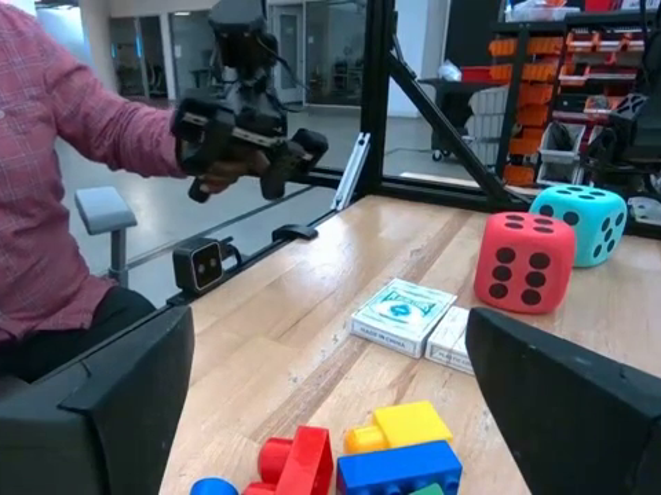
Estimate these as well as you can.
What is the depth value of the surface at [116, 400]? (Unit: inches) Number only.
2.6
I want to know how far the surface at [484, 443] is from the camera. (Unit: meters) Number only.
0.295
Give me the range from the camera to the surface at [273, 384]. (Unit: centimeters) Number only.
33.6
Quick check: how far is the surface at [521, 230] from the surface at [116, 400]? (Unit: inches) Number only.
16.3
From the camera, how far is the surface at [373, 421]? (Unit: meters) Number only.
0.272
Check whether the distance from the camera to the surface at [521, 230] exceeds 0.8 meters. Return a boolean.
false
